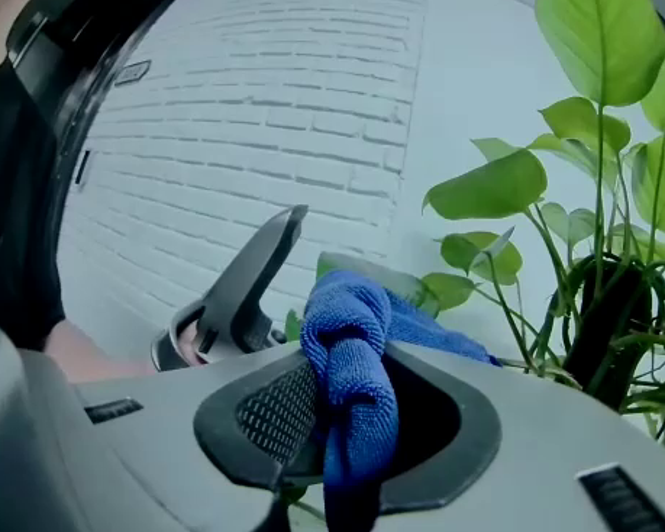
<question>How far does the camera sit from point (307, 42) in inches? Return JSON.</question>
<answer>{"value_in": 18.6}</answer>
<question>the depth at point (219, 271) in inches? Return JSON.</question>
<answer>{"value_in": 20.9}</answer>
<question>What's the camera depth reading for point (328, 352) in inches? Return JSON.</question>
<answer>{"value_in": 3.6}</answer>
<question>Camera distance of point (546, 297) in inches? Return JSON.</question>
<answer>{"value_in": 16.3}</answer>
